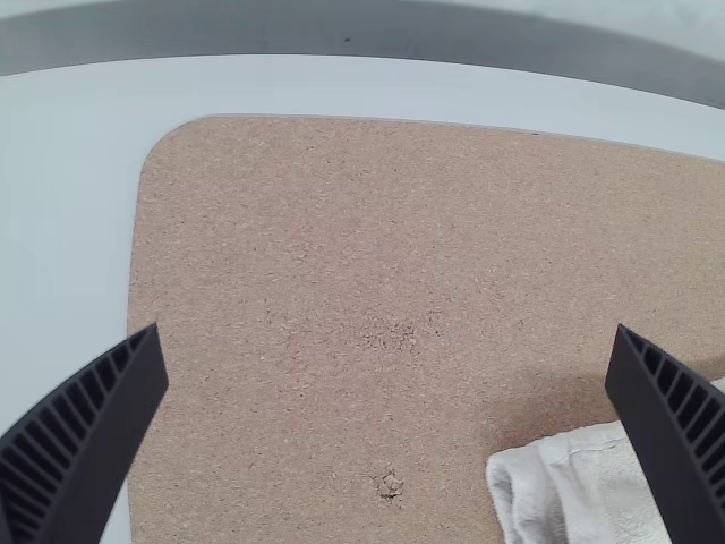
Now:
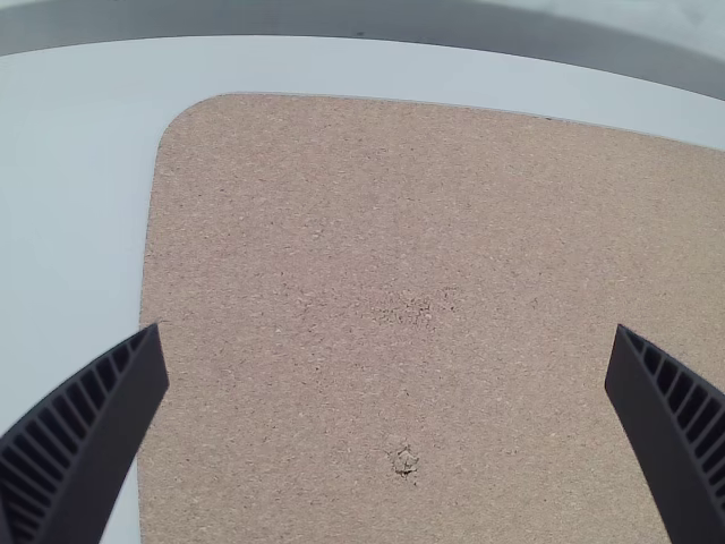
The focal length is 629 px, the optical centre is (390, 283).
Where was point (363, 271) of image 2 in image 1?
[346, 296]
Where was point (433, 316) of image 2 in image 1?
[417, 341]
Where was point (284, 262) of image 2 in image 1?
[268, 289]
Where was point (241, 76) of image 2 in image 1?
[223, 98]
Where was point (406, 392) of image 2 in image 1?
[390, 417]
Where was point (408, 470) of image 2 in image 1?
[393, 494]
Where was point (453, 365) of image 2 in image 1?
[438, 389]
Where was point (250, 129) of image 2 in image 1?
[233, 153]
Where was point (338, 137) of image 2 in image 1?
[320, 160]
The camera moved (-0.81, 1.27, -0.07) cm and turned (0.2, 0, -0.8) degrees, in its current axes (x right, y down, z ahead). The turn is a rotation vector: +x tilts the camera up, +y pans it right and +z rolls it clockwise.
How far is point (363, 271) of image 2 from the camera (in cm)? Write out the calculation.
Same point in image 1: (346, 296)
Lens distortion: small
Without the rotation = (346, 296) rotated by (-0.2, 0, 0.8) degrees = (346, 298)
Parallax in y = 298 − 271 = 27 px
Pixels from centre = 298 − 283 = 15 px
Depth = (focal length × move down − pixels from centre × move ahead) / parallax = (629 × 1.27 − 15 × (-0.07)) / 27 = (798.83 − (-1.05)) / 27 = 799.88 / 27 = 29.6 cm
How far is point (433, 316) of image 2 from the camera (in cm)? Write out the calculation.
Same point in image 1: (417, 341)
Lens distortion: small
Without the rotation = (417, 341) rotated by (-0.2, 0, 0.8) degrees = (416, 344)
Parallax in y = 344 − 316 = 28 px
Pixels from centre = 344 − 283 = 61 px
Depth = (focal length × move down − pixels from centre × move ahead) / parallax = (629 × 1.27 − 61 × (-0.07)) / 28 = (798.83 − (-4.27)) / 28 = 803.1 / 28 = 28.7 cm
